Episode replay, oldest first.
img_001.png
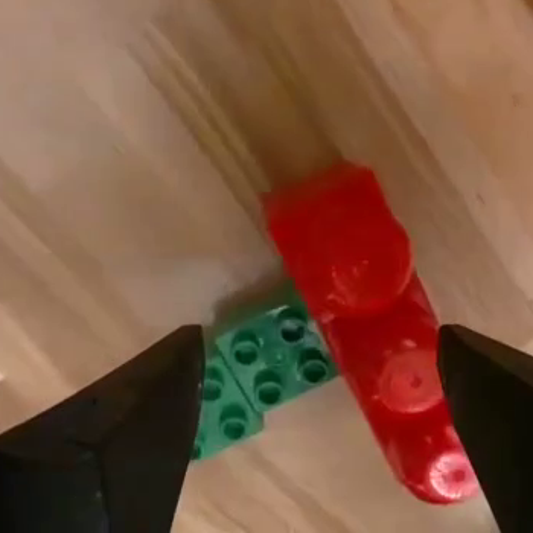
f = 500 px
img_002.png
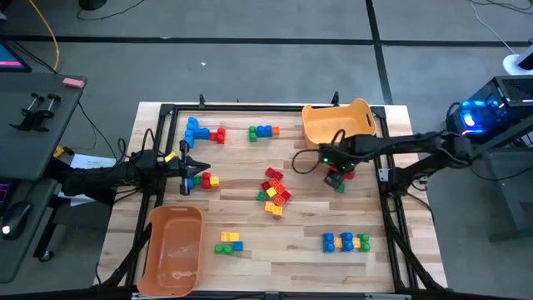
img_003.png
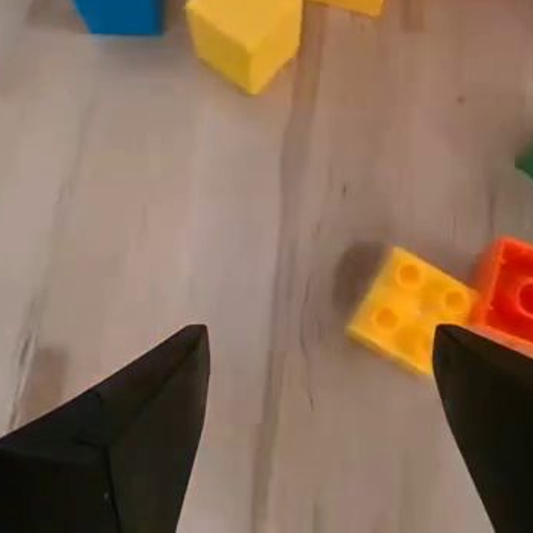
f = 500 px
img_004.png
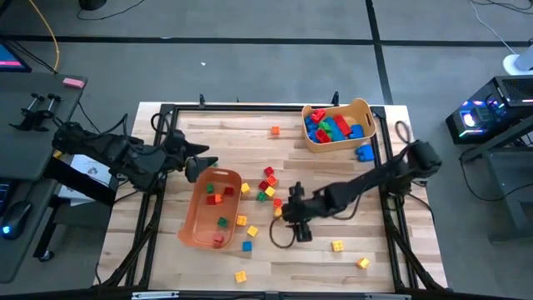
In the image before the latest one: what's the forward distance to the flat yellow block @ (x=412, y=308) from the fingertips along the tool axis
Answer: 4.8 cm
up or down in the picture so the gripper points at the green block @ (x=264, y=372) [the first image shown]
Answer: down
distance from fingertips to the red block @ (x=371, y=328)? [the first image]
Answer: 2.4 cm
